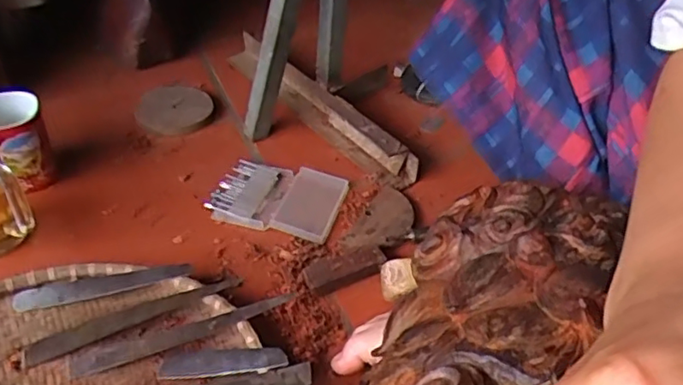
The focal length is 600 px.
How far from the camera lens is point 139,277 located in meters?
0.573

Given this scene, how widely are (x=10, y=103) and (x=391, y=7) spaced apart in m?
0.472

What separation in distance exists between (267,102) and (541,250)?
50.4 centimetres

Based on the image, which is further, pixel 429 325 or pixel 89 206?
pixel 89 206

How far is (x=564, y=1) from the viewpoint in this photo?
1.376 ft

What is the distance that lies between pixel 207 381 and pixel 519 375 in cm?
32.7

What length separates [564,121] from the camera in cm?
43.1

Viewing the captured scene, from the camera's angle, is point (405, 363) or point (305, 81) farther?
point (305, 81)

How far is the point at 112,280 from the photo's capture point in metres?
0.574

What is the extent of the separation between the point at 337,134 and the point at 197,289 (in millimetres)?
288

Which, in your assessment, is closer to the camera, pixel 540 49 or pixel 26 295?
pixel 540 49

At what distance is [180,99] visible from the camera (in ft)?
2.666

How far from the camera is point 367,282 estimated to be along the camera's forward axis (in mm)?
595

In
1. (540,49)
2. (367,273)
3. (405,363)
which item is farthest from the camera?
(367,273)

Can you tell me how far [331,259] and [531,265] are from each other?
32.9 centimetres

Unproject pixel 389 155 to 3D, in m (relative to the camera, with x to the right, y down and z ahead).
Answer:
(0.054, -0.042, 0.685)

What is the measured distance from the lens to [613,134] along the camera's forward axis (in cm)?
41.5

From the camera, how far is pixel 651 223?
228 millimetres

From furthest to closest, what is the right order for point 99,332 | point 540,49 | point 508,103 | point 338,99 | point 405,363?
point 338,99
point 99,332
point 508,103
point 540,49
point 405,363

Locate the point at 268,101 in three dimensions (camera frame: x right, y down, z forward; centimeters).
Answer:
(-9.0, -11.2, 73.9)

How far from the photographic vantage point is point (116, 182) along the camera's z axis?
2.272 ft

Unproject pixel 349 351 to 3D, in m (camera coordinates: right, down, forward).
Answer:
(0.007, 0.132, 0.503)

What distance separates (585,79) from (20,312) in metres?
0.516
